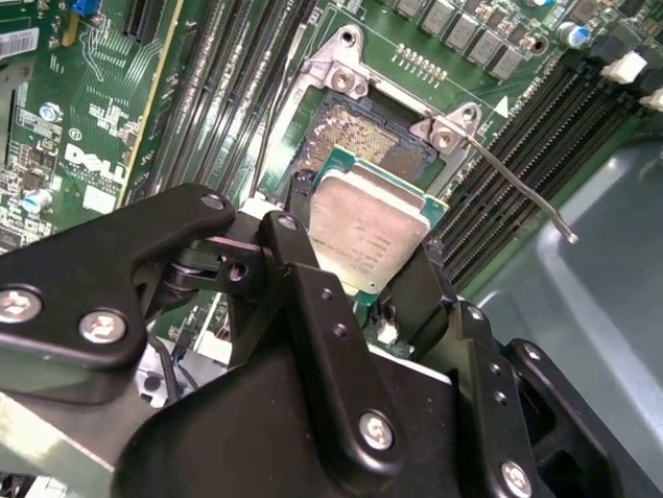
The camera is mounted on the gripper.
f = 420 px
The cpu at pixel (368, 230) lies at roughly 147 mm from the camera.
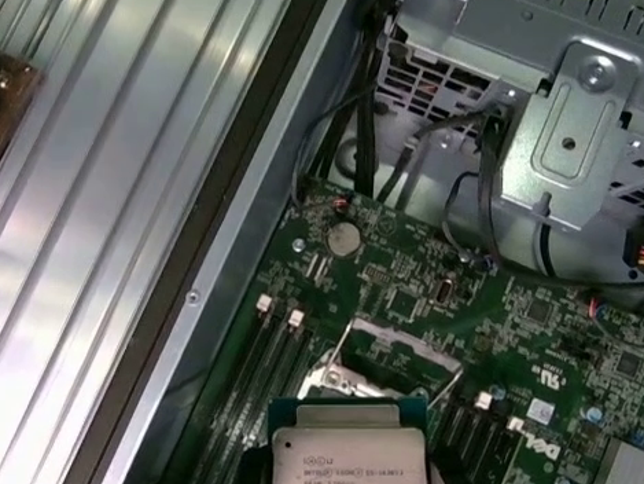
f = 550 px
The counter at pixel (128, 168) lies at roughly 365 mm from the camera.
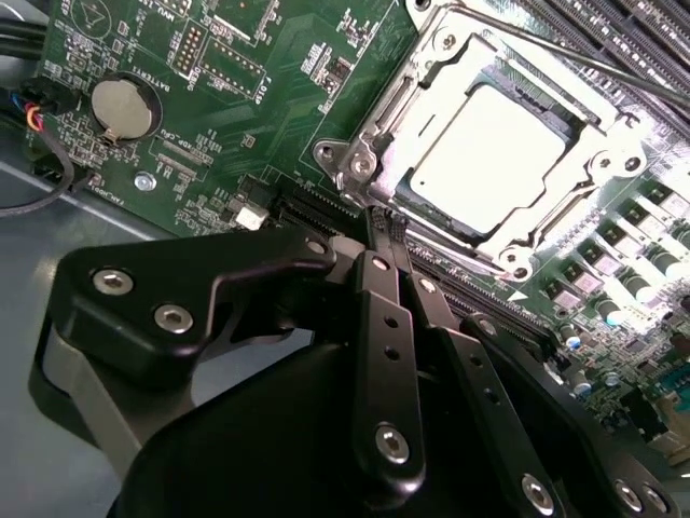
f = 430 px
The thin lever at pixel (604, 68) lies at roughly 133 mm from the camera.
